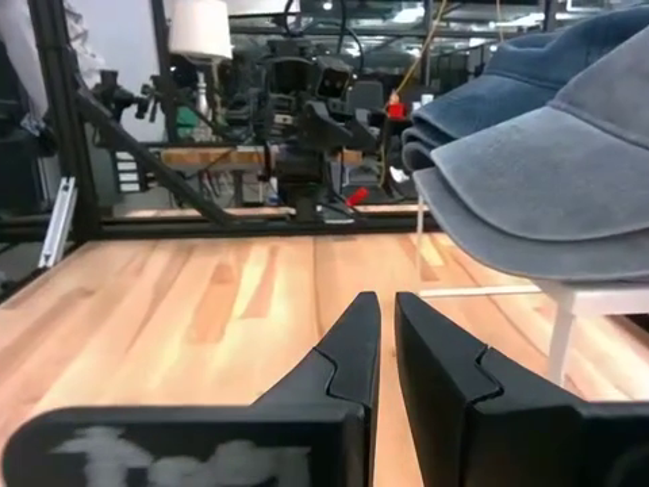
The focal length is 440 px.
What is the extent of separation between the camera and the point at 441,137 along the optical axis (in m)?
0.315

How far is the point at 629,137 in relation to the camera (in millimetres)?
192

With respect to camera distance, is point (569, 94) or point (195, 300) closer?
point (569, 94)

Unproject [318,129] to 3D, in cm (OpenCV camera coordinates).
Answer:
(-0.7, -15.2, 58.4)

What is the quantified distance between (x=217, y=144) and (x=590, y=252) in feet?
5.869

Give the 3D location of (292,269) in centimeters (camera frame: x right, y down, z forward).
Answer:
(-4.3, 3.7, 61.8)

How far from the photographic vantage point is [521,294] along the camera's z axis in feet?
1.747

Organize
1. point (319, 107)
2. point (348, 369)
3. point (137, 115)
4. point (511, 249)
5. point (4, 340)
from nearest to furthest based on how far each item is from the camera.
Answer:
1. point (348, 369)
2. point (511, 249)
3. point (4, 340)
4. point (319, 107)
5. point (137, 115)

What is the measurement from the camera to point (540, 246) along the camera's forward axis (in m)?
0.195

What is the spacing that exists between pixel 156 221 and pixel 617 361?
0.712 metres

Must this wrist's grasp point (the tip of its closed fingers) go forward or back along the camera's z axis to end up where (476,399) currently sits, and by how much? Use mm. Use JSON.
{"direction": "back", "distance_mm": 50}

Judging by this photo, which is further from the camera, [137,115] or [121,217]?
[137,115]

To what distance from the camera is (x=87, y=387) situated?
39.3cm

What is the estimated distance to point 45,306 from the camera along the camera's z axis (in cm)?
53.0

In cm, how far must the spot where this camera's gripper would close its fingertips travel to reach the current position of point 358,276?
48.8

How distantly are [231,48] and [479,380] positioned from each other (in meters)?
2.039

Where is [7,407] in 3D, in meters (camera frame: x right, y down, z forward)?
(-0.257, 0.134, 0.371)

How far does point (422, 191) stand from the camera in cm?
23.7

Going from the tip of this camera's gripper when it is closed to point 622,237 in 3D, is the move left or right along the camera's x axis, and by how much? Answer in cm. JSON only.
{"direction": "right", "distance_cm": 11.7}

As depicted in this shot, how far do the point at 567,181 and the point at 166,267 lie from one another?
1.825 ft

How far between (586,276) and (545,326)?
31.0 cm

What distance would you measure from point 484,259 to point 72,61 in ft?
2.302

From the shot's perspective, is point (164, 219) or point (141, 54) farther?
point (141, 54)

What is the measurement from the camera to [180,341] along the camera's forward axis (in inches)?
17.95

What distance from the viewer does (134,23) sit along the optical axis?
7.112 ft

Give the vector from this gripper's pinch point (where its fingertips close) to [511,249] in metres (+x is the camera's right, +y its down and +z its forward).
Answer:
(0.070, -0.016, 0.090)

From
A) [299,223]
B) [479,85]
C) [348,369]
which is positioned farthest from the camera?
[299,223]
